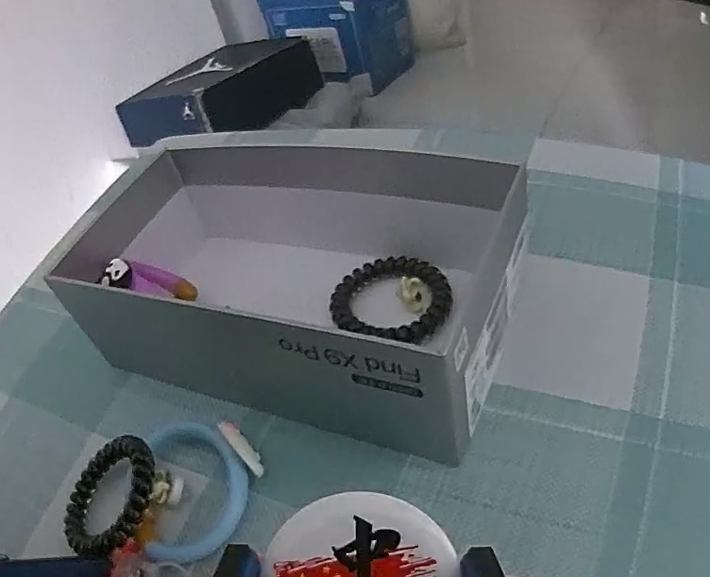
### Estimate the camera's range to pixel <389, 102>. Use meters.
1.364 meters.

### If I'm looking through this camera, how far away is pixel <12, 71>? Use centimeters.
88.6 centimeters.

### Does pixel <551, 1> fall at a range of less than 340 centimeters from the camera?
Yes.

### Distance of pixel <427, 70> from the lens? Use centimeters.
147.9 centimeters.

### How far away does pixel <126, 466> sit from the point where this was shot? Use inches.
8.8 inches.

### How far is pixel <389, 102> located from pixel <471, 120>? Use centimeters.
22.6 centimeters.

